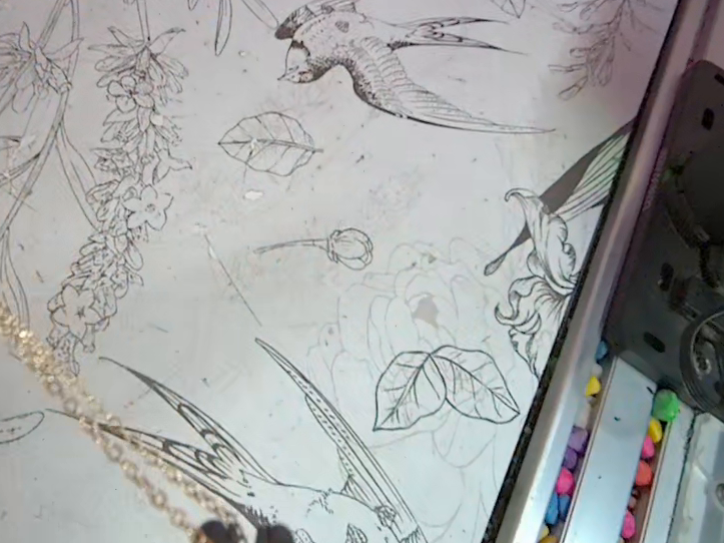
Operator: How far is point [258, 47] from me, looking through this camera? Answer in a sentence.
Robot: Along the camera's viewing axis, point [258, 47] is 334 mm out.
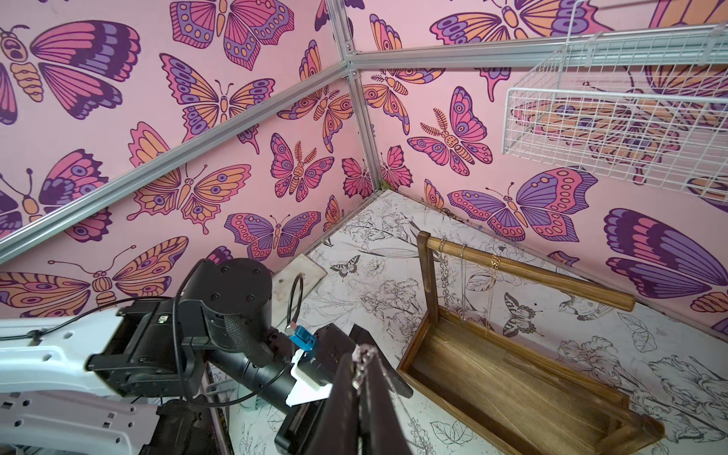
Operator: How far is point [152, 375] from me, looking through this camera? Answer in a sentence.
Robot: Along the camera's viewing axis, point [152, 375] is 221 mm out.
